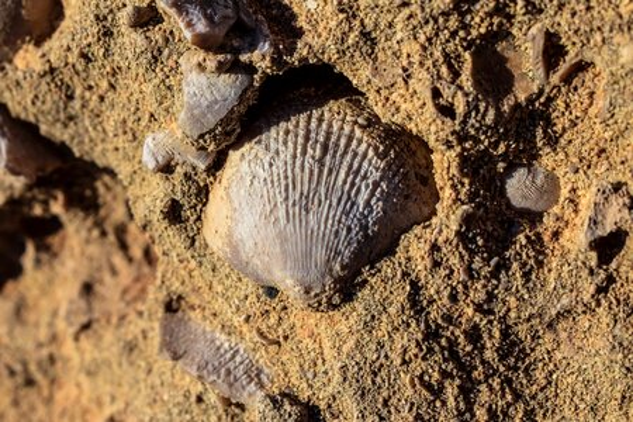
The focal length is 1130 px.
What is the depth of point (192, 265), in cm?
16.0
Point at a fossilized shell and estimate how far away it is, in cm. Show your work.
Position in the image: (317, 199)
Endpoints: (207, 241), (426, 154)
Size in pixels = √((426 − 207)² + (241 − 154)²) = 236 px
Real size ≈ 3.0 cm
Depth = focal length × real size ÷ size in pixels = 1130 × 3.0 ÷ 236 = 14.4 cm
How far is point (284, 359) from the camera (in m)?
0.154
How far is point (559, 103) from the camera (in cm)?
14.0
